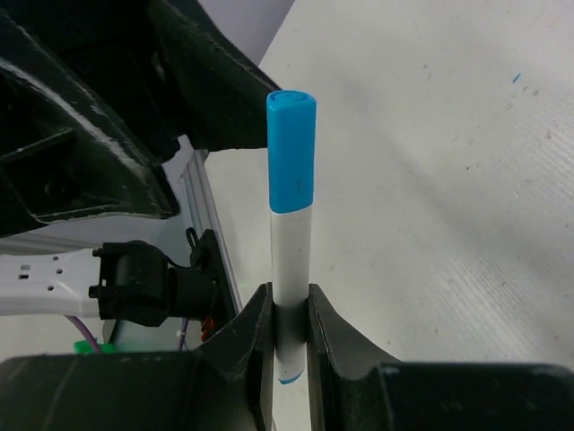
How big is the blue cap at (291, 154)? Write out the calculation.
Actual size ~ 3.1 cm
Opposite edges: (291, 91), (291, 211)
Size in the image = 211 - 91 = 120 px
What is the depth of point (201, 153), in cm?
62.6
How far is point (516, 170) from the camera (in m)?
0.22
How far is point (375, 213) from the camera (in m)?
0.30
